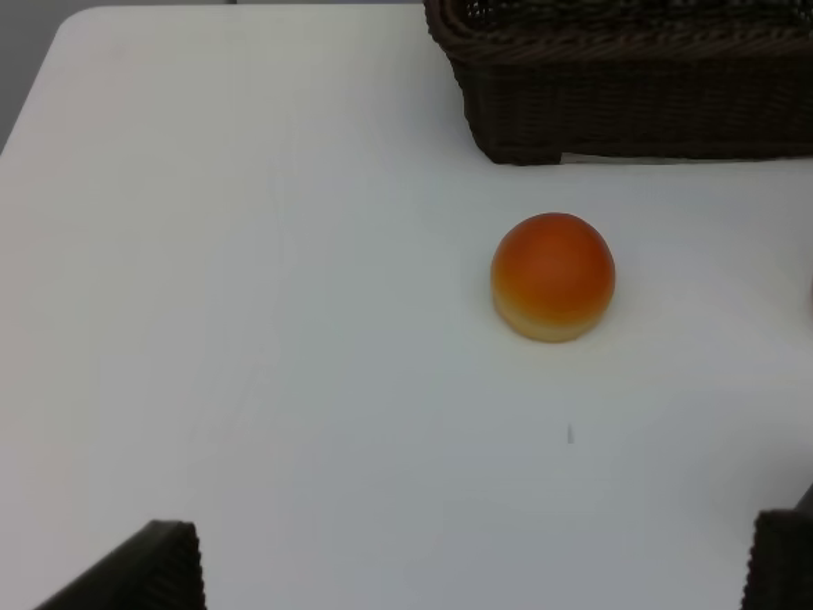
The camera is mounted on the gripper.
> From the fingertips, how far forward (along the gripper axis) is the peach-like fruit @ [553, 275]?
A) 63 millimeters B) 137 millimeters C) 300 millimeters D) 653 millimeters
C
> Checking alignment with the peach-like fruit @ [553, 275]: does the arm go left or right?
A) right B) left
A
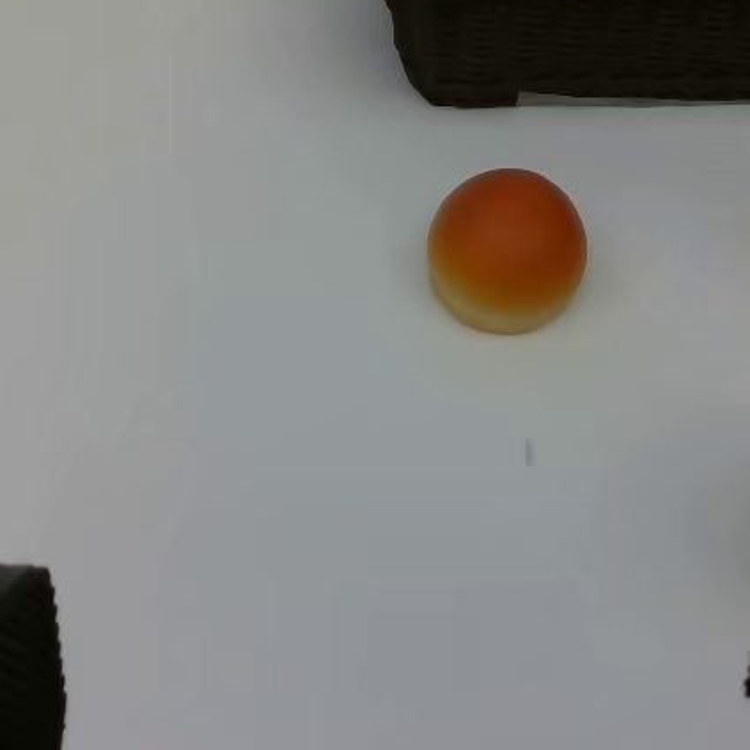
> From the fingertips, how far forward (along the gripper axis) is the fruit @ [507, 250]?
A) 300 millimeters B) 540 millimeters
A
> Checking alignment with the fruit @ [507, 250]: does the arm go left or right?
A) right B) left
A
